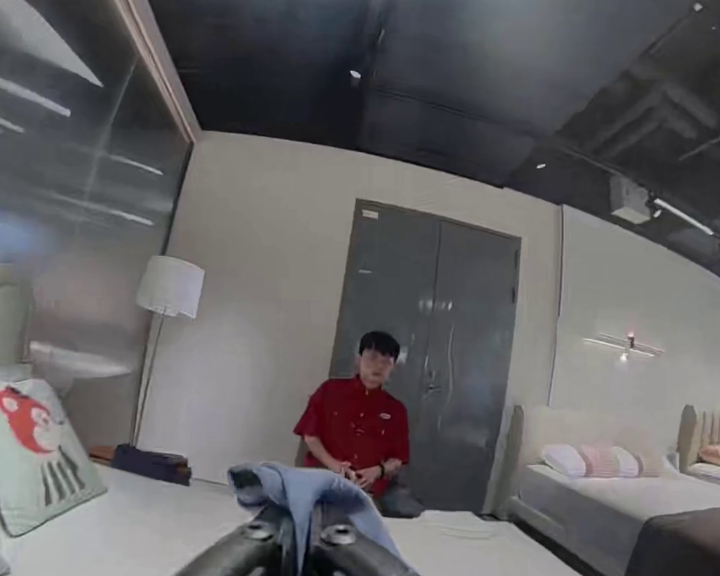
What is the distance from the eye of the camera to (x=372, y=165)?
3209 mm

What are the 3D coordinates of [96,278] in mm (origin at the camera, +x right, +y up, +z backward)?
(-1382, 90, -1795)

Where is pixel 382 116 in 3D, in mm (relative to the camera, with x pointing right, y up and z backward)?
(185, 1253, -2746)

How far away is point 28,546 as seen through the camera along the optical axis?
48.9 cm

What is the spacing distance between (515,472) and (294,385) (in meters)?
1.841

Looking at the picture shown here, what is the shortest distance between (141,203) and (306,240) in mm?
1231

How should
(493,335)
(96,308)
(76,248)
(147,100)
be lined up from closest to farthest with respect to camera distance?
(76,248), (96,308), (147,100), (493,335)

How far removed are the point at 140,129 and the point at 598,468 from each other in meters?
3.814

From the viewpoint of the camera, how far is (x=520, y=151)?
2.820m

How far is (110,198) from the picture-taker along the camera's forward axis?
1.855 meters

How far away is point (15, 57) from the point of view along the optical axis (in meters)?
0.879

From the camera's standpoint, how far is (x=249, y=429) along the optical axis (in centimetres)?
256.7

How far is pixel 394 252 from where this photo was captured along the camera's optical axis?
309.6 cm

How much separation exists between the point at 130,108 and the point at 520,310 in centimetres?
315.6

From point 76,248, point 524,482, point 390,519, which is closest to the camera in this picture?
point 390,519

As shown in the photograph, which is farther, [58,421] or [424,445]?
[424,445]

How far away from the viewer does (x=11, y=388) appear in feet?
2.379

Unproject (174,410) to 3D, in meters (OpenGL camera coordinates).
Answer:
(-1.303, -0.845, -2.486)

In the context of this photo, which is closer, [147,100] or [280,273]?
[147,100]

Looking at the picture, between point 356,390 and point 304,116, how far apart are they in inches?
96.33

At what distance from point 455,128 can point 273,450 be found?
8.710 feet

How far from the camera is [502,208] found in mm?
3331

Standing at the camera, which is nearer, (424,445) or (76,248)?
(76,248)
